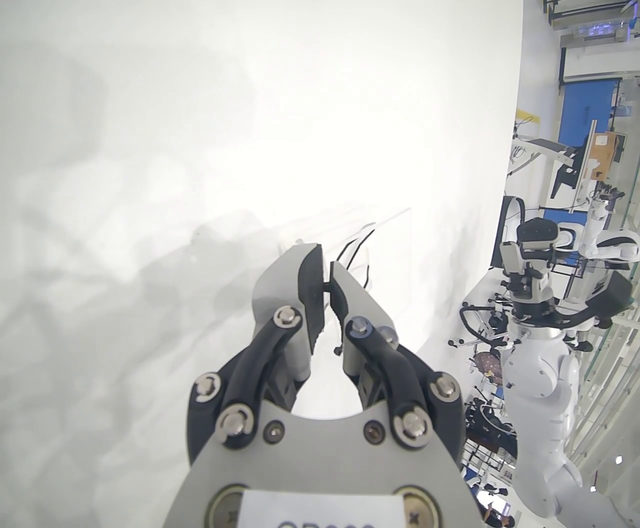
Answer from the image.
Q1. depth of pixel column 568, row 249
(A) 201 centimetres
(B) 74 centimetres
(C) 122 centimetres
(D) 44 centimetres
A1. (A) 201 centimetres

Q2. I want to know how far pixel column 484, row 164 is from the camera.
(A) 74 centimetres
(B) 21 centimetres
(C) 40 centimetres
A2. (C) 40 centimetres

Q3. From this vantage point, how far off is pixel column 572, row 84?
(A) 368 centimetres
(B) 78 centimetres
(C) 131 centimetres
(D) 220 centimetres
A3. (A) 368 centimetres

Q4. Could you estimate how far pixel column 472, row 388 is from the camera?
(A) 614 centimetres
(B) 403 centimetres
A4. (B) 403 centimetres

